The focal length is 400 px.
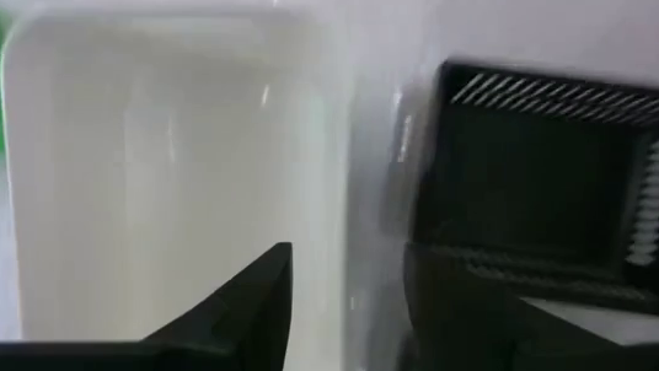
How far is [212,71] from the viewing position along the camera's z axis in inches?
9.95

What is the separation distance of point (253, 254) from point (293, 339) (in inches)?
2.60

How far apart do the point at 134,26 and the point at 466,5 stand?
210 millimetres

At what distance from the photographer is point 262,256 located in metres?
0.095

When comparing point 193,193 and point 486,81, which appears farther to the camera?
point 193,193

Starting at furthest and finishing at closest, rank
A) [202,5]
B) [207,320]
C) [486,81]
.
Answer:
[202,5] → [486,81] → [207,320]

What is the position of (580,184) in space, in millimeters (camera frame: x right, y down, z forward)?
(160, 0, 259)

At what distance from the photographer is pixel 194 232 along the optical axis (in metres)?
0.261

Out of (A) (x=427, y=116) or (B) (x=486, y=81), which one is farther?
(A) (x=427, y=116)

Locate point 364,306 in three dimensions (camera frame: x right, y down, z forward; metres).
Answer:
(0.023, 0.082, 0.269)

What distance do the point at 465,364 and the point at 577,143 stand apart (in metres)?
0.234

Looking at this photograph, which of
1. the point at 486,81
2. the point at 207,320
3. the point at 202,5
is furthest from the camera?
the point at 202,5

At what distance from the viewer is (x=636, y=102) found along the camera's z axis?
0.700 feet

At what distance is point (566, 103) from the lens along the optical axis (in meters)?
0.227

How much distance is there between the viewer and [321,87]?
25.4cm

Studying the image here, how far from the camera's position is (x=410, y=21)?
250 millimetres

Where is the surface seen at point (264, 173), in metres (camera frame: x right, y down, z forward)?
(-0.042, -0.008, 0.258)

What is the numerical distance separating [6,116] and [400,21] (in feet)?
0.873

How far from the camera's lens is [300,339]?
27.2 cm

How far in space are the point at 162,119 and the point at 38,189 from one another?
0.330 feet

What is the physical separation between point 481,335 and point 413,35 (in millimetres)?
221

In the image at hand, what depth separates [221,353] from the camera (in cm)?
5.0
